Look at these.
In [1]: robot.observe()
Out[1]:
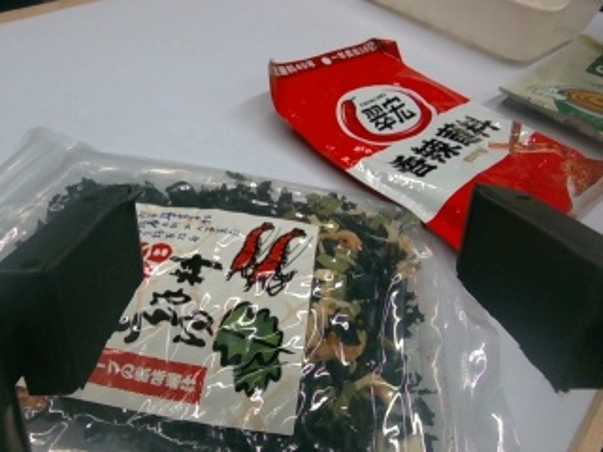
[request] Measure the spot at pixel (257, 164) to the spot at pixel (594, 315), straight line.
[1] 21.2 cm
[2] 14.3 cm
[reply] [1] 21.2 cm
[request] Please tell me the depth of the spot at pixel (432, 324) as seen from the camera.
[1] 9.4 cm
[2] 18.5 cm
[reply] [2] 18.5 cm
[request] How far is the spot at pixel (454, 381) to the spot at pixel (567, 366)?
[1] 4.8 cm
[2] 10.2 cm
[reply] [2] 10.2 cm
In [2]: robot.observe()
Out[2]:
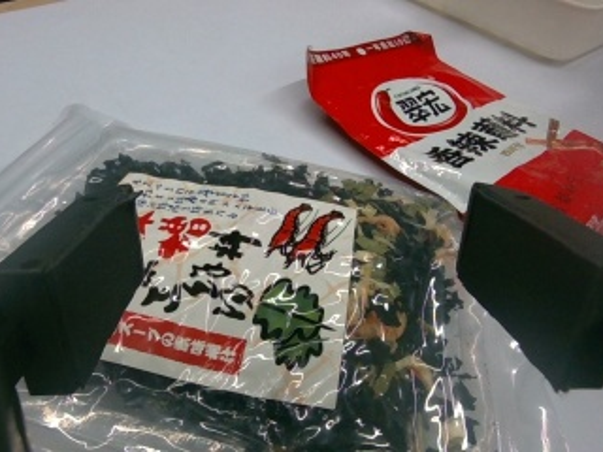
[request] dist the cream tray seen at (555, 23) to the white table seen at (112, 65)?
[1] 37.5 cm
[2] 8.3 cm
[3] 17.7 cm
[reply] [1] 37.5 cm
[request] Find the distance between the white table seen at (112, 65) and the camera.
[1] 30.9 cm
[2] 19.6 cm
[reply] [1] 30.9 cm
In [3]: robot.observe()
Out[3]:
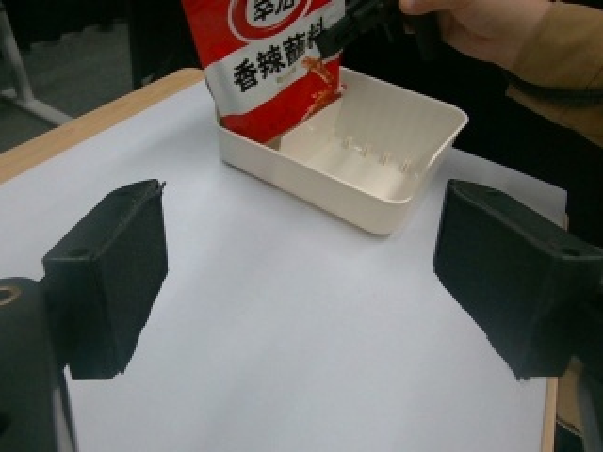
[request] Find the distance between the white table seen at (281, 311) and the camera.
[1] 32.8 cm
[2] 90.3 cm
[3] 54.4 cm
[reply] [1] 32.8 cm
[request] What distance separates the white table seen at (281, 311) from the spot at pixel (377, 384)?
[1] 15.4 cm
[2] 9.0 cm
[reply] [2] 9.0 cm
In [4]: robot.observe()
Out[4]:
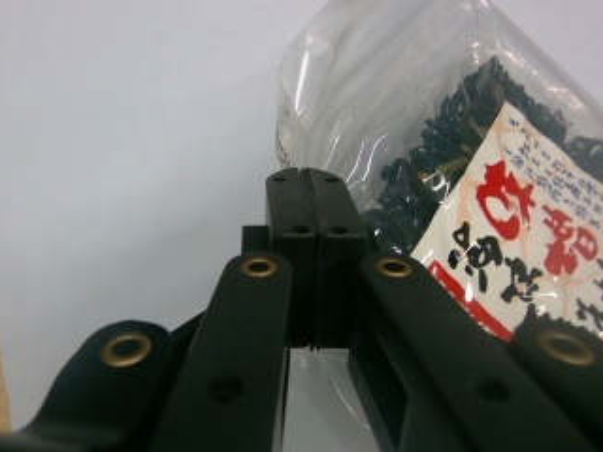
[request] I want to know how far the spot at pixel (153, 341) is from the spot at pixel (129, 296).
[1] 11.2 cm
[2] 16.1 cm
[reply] [1] 11.2 cm
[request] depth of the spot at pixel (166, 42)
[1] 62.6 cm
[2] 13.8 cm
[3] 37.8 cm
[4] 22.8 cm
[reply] [4] 22.8 cm
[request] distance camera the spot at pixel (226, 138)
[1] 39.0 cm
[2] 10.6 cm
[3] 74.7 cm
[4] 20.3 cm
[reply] [4] 20.3 cm
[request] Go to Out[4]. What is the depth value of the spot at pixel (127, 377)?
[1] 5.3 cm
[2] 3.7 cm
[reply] [1] 5.3 cm
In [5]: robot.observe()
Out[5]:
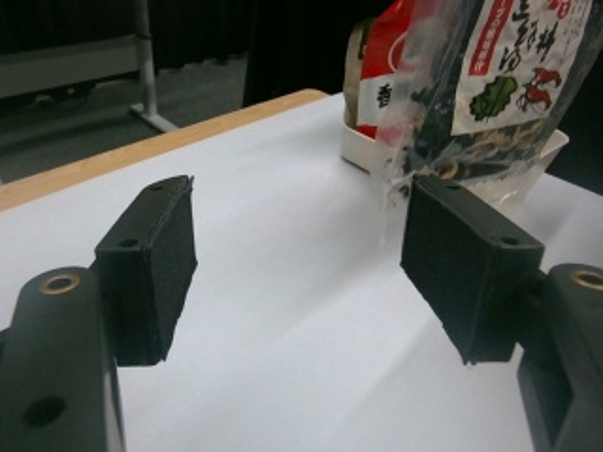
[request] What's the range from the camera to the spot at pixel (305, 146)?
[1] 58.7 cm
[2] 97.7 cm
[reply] [1] 58.7 cm
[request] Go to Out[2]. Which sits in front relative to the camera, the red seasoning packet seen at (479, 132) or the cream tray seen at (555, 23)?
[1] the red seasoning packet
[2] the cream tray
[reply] [1] the red seasoning packet
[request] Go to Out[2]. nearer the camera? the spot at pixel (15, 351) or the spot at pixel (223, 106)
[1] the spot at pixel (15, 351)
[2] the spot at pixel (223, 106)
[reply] [1] the spot at pixel (15, 351)
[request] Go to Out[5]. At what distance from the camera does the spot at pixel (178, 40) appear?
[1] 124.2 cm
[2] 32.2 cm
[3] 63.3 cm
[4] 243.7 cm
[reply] [4] 243.7 cm
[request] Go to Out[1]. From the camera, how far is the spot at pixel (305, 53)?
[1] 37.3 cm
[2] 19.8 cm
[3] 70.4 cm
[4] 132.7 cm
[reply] [1] 37.3 cm
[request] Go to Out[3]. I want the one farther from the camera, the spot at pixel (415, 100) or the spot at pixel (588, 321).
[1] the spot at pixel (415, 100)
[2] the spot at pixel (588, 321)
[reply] [1] the spot at pixel (415, 100)
